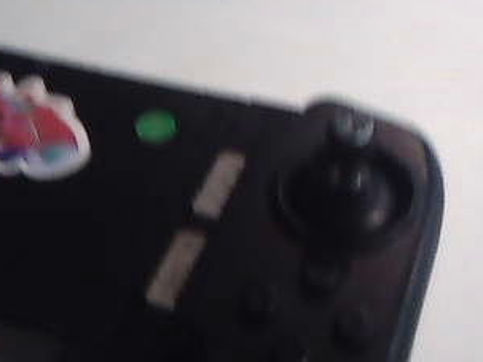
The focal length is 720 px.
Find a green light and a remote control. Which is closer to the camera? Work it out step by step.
Green light: at (157, 125), depth ~ 18.1 cm
Remote control: at (220, 254), depth ~ 14.7 cm
Compare the depths: 14.7 < 18.1
Closer: remote control
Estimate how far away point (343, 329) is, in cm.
13.0
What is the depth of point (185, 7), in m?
0.260
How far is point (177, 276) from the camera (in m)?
0.150
